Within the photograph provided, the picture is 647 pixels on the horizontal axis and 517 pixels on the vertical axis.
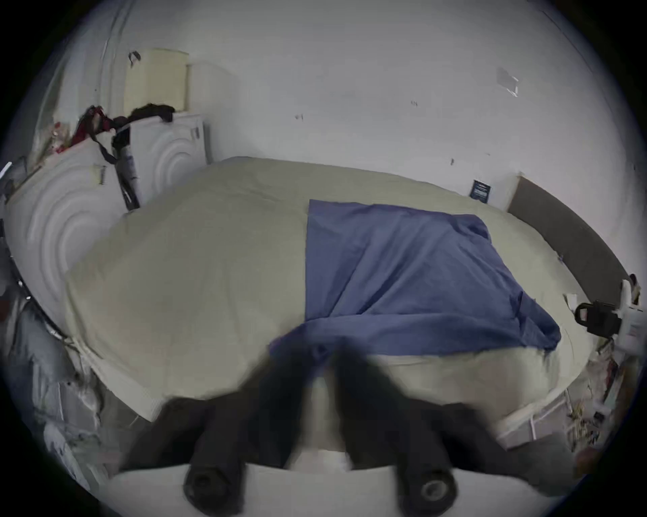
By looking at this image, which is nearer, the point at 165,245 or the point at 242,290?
the point at 242,290

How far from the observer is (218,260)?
1.060ft

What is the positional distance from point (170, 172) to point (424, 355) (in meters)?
1.18

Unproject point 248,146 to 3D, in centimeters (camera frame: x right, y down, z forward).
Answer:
(-49.2, -73.6, 104.9)

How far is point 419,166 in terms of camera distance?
3.371ft

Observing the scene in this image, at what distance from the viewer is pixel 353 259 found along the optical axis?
1.146 ft

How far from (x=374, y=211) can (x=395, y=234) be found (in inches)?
4.10

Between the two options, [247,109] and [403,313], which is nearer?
[403,313]

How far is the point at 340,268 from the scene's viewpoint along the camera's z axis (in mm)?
333

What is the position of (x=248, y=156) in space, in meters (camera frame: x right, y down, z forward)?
(-0.497, -0.682, 1.089)

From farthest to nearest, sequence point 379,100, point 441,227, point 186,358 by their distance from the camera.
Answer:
point 379,100
point 441,227
point 186,358

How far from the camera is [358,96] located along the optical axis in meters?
0.81

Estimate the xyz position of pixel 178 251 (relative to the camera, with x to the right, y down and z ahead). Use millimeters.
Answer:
(-308, -16, 328)

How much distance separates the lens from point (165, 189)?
687 millimetres

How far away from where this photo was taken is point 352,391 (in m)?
0.07

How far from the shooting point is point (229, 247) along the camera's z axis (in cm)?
35.2

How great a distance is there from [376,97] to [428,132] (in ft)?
1.24

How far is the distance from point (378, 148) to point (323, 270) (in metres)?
1.02

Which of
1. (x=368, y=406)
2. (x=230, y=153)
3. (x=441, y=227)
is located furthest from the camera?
(x=230, y=153)

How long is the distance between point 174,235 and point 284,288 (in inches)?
12.76

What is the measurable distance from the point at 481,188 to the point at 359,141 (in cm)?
95.7

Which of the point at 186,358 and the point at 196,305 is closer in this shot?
the point at 186,358

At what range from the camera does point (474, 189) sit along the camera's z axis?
103.6 cm
